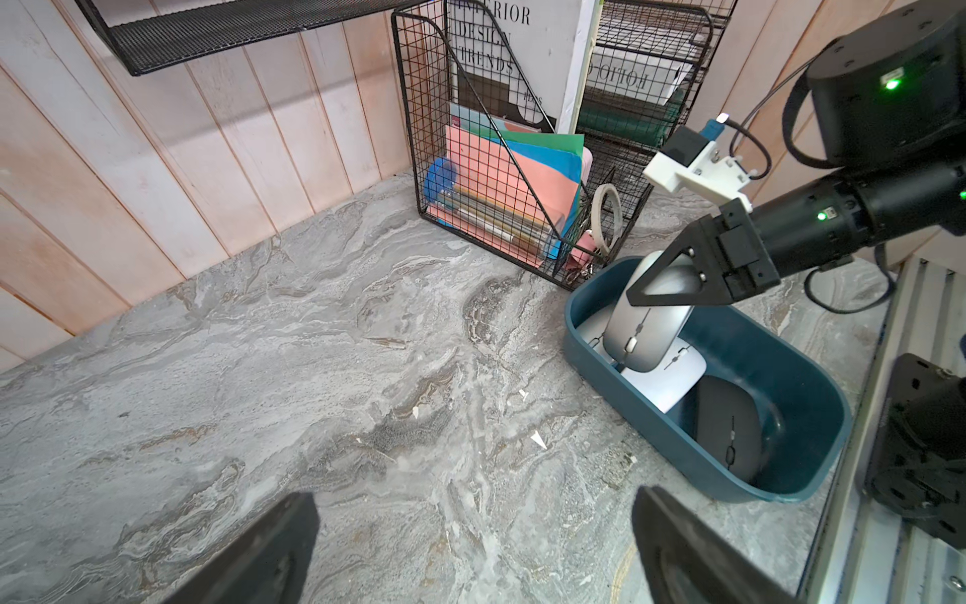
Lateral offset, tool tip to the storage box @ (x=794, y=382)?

right 0.325 meters

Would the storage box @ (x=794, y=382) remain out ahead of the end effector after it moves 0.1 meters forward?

yep

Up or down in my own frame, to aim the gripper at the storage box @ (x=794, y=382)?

down

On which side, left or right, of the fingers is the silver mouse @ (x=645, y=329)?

right

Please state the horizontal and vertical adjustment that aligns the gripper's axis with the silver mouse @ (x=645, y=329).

right 0.163 meters, then down 0.075 meters

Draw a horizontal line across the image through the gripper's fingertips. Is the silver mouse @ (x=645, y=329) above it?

yep

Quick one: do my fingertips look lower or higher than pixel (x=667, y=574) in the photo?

higher

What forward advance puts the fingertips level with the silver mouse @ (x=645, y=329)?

roughly 0.217 meters

